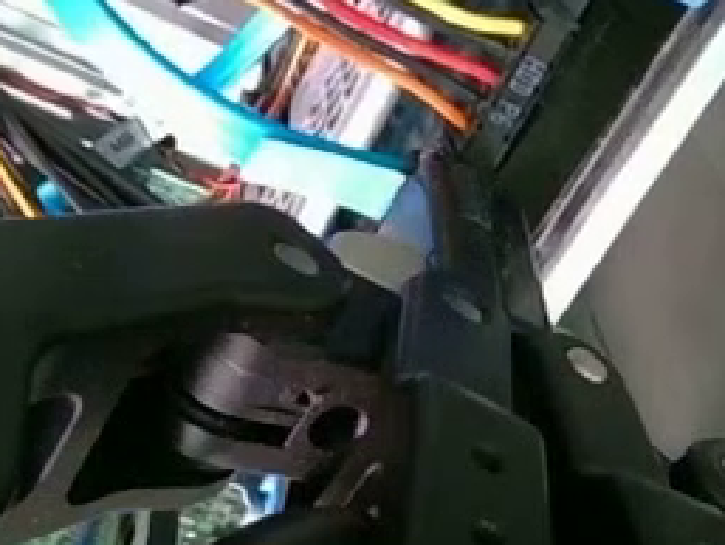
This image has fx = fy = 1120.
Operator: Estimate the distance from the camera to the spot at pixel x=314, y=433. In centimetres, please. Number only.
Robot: 11.3
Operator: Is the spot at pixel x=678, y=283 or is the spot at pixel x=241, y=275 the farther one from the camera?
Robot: spot at pixel x=678, y=283
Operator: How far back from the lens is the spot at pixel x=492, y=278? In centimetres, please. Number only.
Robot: 12.8
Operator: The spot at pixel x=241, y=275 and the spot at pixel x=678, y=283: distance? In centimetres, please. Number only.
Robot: 17.8
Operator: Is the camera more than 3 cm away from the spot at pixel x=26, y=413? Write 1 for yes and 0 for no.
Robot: 1
